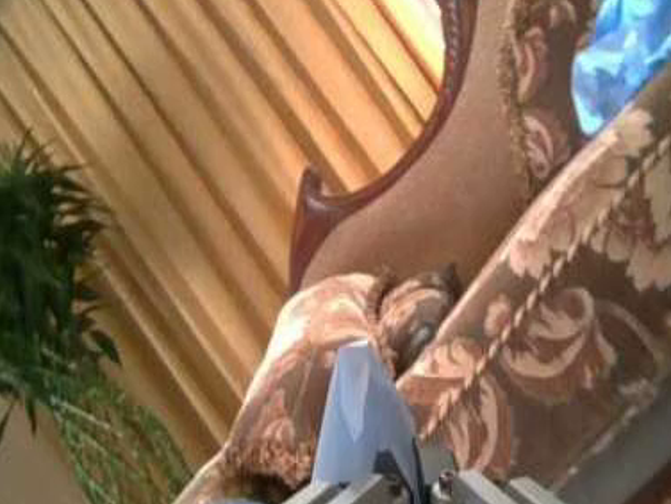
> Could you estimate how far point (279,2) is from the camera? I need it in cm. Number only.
240.7
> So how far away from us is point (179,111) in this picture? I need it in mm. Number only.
2545
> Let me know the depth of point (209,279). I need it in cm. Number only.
263.1
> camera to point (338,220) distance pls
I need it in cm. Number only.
181.3
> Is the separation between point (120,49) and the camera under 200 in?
Yes.
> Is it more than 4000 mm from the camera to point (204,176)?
No.
